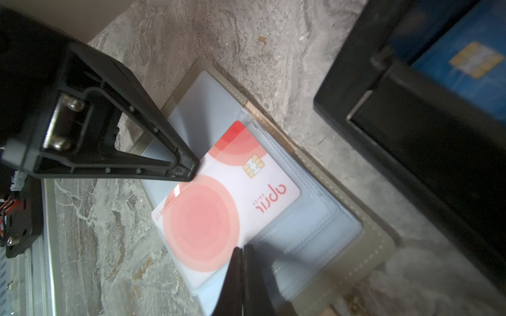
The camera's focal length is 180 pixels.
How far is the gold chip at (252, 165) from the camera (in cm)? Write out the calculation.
Physical size ≈ 1.1 cm
Edges: (246, 173), (260, 158)
Apparent size = √((260 − 246)² + (173 − 158)²) = 21 px
Distance from the camera = focal length × physical size / apparent size = 180 × 1.1 / 21 = 9.4 cm
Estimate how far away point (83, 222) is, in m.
0.180
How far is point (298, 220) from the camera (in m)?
0.089
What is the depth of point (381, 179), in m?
0.084
